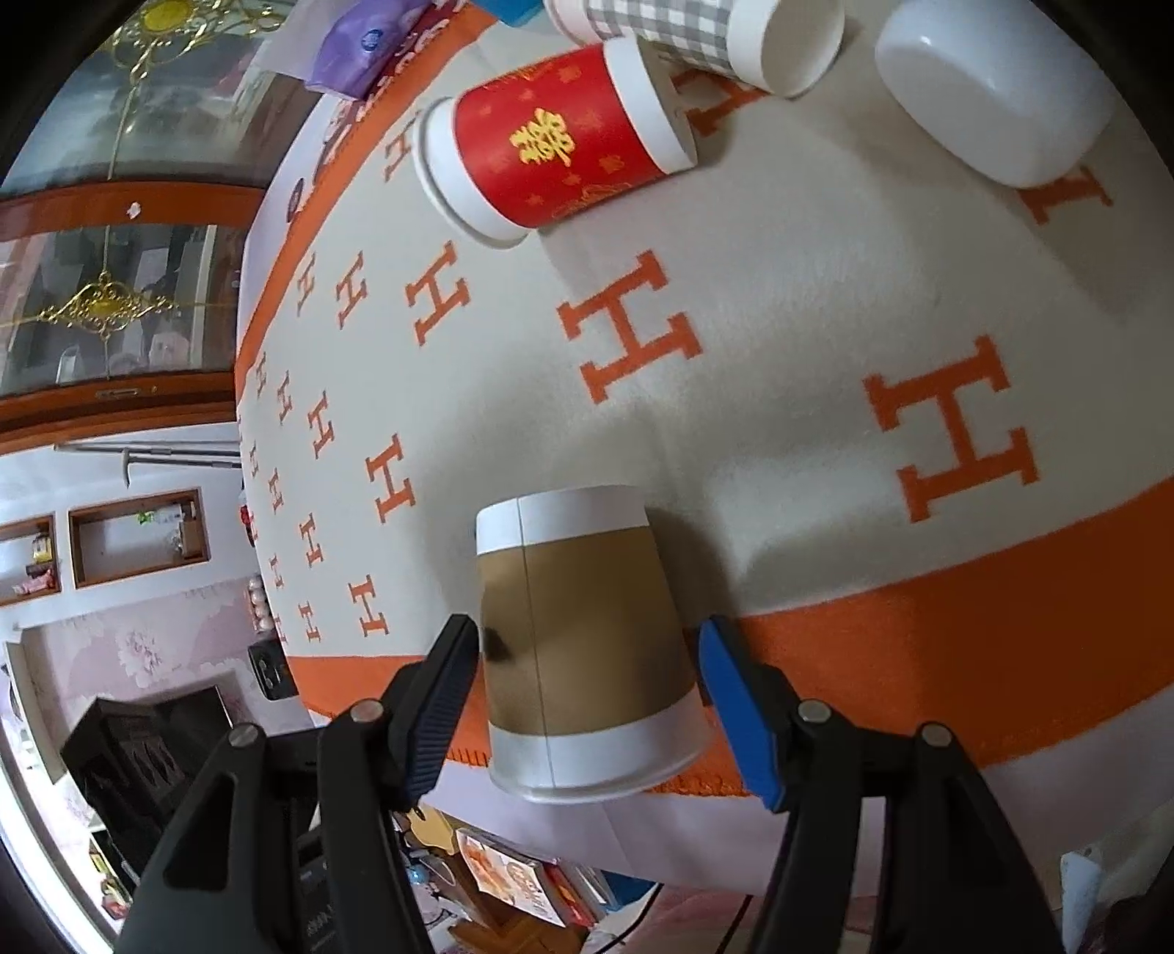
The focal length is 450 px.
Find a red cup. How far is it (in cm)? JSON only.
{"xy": [564, 133], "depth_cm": 9.5}
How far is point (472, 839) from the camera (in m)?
0.64
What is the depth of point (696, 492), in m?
0.14
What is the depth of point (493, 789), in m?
0.24
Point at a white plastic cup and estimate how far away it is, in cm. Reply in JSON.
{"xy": [596, 713], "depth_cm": 10.2}
